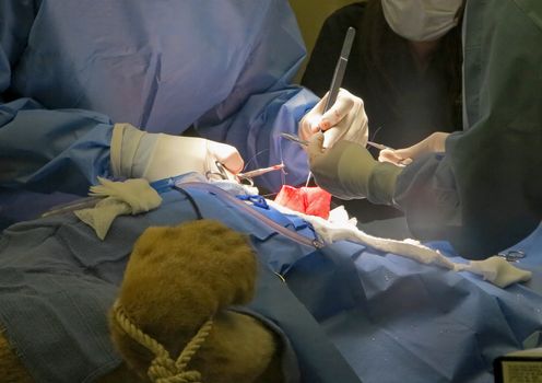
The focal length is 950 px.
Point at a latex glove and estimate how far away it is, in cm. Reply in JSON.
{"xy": [167, 154], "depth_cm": 134.3}
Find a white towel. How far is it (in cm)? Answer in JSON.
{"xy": [410, 248], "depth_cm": 117.6}
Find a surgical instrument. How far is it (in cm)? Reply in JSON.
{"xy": [338, 74], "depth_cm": 138.5}
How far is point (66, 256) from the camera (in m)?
1.06
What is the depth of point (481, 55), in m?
0.96
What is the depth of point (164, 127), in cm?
151.5
